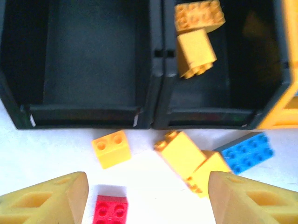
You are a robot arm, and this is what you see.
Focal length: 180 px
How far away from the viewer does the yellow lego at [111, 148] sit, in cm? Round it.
about 17 cm
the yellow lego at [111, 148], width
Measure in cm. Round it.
about 3 cm
